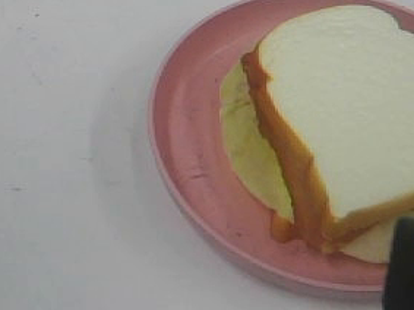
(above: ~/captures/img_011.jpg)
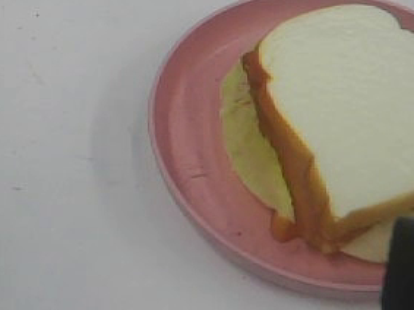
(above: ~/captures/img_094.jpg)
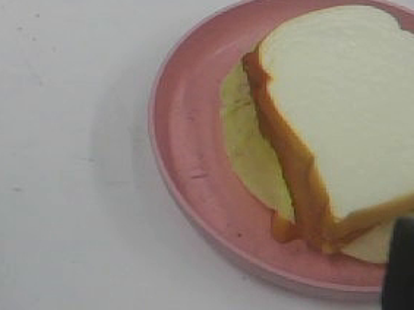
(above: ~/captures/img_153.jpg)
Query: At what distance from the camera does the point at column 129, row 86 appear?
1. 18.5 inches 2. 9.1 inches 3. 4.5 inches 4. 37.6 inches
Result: 1. 18.5 inches
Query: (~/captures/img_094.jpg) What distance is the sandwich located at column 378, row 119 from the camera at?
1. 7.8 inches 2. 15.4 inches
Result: 2. 15.4 inches
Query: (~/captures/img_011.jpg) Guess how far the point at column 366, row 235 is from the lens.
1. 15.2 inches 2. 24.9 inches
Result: 1. 15.2 inches
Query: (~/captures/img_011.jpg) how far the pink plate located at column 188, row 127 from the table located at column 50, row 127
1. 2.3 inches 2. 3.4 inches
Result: 2. 3.4 inches
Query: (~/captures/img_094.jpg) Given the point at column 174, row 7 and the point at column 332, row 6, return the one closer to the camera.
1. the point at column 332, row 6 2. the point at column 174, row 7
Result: 1. the point at column 332, row 6
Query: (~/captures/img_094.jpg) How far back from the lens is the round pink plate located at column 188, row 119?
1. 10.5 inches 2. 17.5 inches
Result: 2. 17.5 inches
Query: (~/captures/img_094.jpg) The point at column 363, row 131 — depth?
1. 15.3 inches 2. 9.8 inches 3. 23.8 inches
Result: 1. 15.3 inches
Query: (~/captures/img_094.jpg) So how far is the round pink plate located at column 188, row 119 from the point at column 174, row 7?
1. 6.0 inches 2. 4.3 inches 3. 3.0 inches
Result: 2. 4.3 inches
